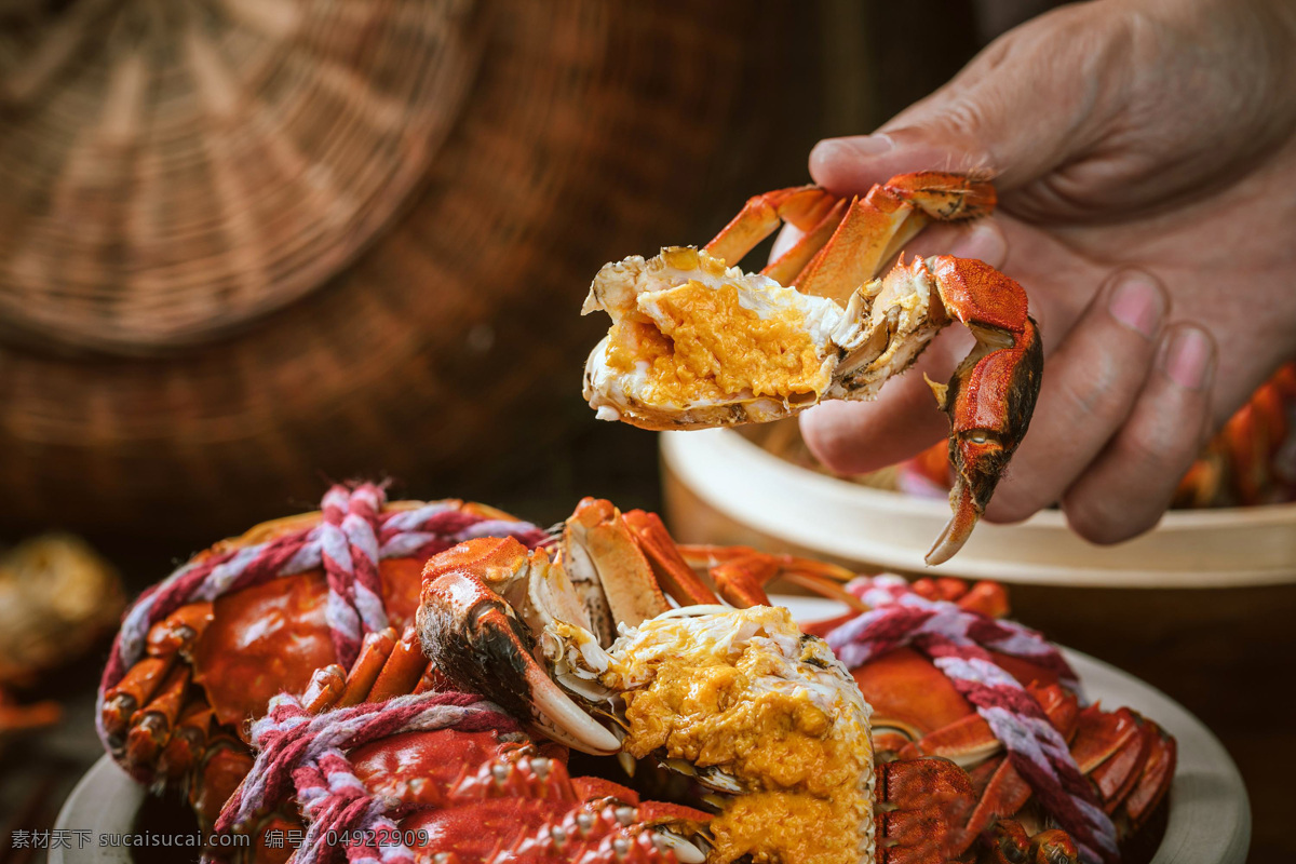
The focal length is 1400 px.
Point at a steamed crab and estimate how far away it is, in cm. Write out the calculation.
Position in the image: (823, 326)
Edge pixels: (582, 311), (1037, 338)
Apparent size = sqrt((1037 - 582)^2 + (338 - 311)^2) = 456 px
True size ≈ 8.5 cm
Distance = focal length * true size / apparent size = 1400 * 8.5 / 456 = 26.1 cm
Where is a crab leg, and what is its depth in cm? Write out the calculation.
Position in the image: (983, 388)
Edge pixels: (948, 558), (993, 268)
Apparent size = sqrt((993 - 948)^2 + (558 - 268)^2) = 293 px
True size ≈ 4.9 cm
Distance = focal length * true size / apparent size = 1400 * 4.9 / 293 = 23.4 cm
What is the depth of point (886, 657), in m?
0.320
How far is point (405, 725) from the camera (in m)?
0.247
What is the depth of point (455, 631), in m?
0.230
